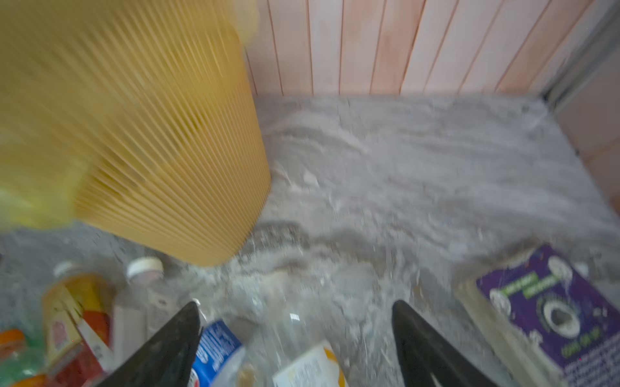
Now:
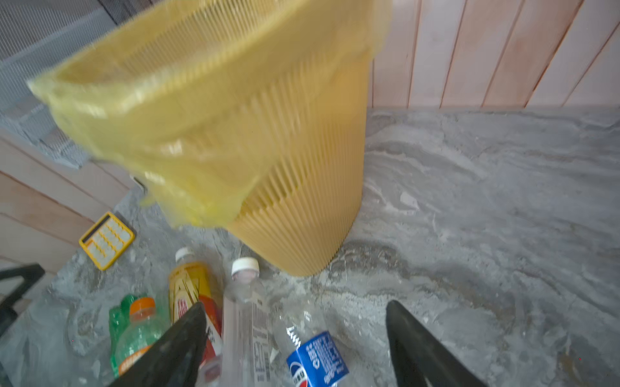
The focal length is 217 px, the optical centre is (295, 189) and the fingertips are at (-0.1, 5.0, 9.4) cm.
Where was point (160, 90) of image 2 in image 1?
out of view
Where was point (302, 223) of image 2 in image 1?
[191, 208]
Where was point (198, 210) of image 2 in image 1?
[23, 207]
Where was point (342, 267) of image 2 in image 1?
[251, 250]
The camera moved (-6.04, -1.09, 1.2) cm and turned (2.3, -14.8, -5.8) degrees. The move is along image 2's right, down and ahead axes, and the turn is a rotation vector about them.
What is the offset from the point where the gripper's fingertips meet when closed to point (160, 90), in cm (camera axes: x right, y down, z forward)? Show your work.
Match in image 1: out of view, so can't triangulate
Estimated depth ≈ 8.1 cm
Right of the camera ≈ -5.0 cm
Down from the camera ≈ -3.5 cm
From the fingertips = (right, down, depth) − fingertips = (-5.0, -3.5, 8.1) − (-0.1, 5.0, 9.4) = (-4.9, -8.5, -1.3) cm
Between the fingers? no
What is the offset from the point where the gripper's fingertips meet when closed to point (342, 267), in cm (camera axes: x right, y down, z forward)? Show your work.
Match in image 1: (251, 250)
Lens distortion: small
With the camera's turn undone = (251, 250) rotated by (-2.3, 14.8, 5.8) degrees = (301, 256)
Disparity in x = 301 − 342 = -41 px
Pixels from centre = 301 − 295 = 6 px
Depth = (focal length × move right − pixels from centre × move ahead) ÷ disparity = (217 × (-6.04) − 6 × 1.2) ÷ (-41) = (-1310.68 − 7.2) ÷ (-41) = -1317.88 ÷ (-41) = 32.1 cm
Right of the camera ≈ 7.1 cm
Down from the camera ≈ 10.9 cm
From the fingertips = (right, down, depth) − fingertips = (7.1, 10.9, 32.1) − (-0.1, 5.0, 9.4) = (7.2, 5.9, 22.7) cm
Between the fingers? no
